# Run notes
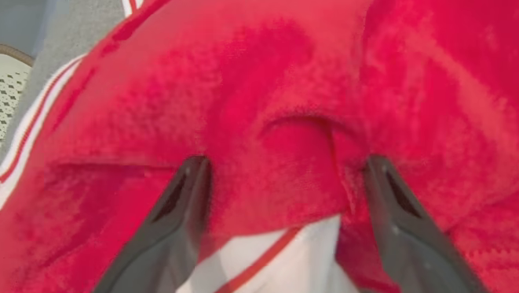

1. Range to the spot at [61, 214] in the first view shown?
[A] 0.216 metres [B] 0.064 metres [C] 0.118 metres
[C]
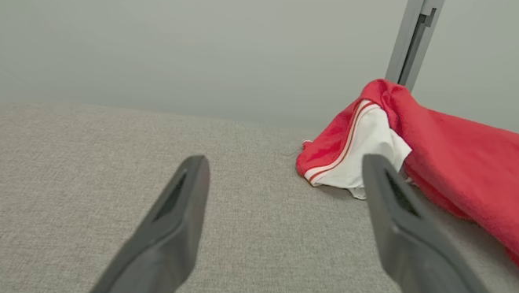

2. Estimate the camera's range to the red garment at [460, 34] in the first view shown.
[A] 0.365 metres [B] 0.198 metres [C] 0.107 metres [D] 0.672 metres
[C]
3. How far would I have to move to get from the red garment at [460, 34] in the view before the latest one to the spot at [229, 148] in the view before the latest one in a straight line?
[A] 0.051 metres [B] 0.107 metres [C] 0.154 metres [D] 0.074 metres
[D]
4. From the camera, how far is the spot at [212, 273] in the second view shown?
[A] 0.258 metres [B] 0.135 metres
[A]
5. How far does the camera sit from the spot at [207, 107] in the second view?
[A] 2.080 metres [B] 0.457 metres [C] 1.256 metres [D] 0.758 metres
[D]
